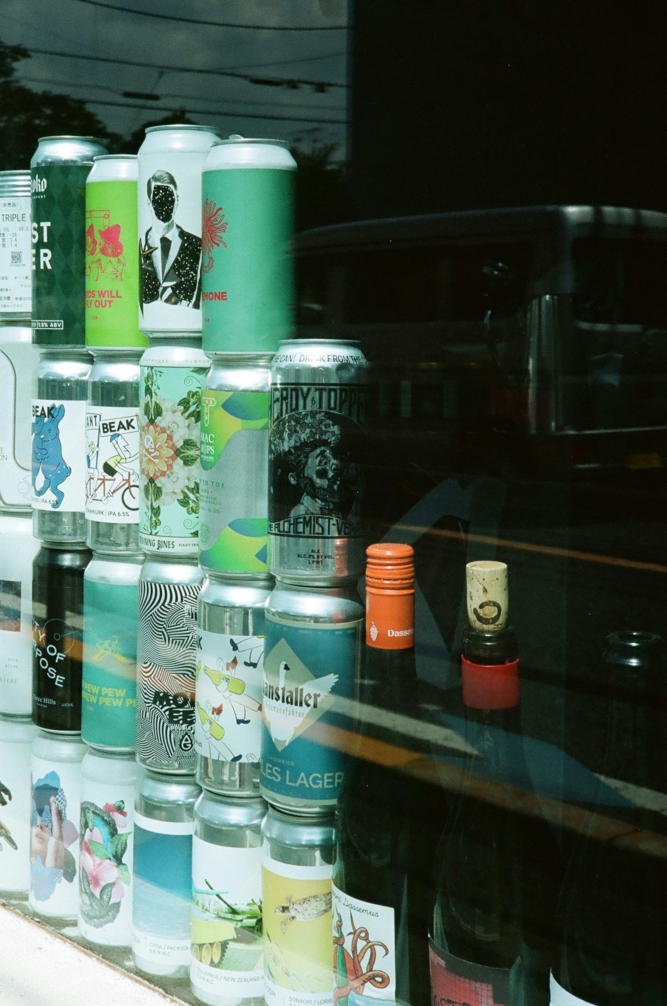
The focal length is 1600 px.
Relative to the camera, the can with red flower illustration located at x=247, y=246 sits at a depth of 41.9 inches.
The depth of the silver beer can located at x=317, y=462 is 40.7 inches.
The camera sees the can with floral illustration located at x=171, y=446 at a depth of 44.6 inches.
The distance from the camera to the can with striped swirl pattern located at x=167, y=665 comes out to 45.2 inches.
The depth of the surface at x=427, y=508 is 51.8 inches.
The range from the camera to the surface at x=429, y=763 is 42.1 inches.
The surface at x=316, y=484 is at a depth of 40.7 inches.
